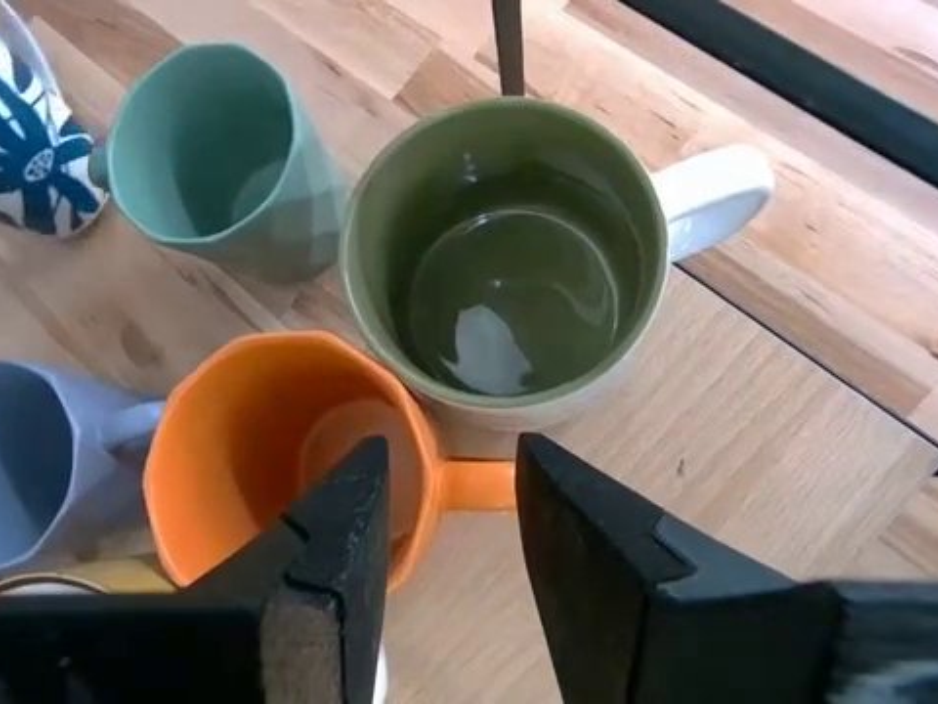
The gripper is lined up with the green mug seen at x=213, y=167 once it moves 10.5 centimeters left and 3.0 centimeters up.
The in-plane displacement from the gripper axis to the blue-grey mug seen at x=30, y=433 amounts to 19.8 centimeters left and 9.5 centimeters down.
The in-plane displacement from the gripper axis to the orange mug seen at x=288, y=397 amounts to 5.1 centimeters left and 4.2 centimeters down.
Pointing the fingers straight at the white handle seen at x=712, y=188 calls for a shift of 8.0 centimeters right and 3.6 centimeters up.
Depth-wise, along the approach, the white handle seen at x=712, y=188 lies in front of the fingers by 9.1 centimeters.
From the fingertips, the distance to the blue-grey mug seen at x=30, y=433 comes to 29.0 centimeters.
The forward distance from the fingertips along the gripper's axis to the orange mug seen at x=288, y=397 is 11.7 centimeters.
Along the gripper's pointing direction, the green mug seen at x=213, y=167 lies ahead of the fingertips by 24.2 centimeters.
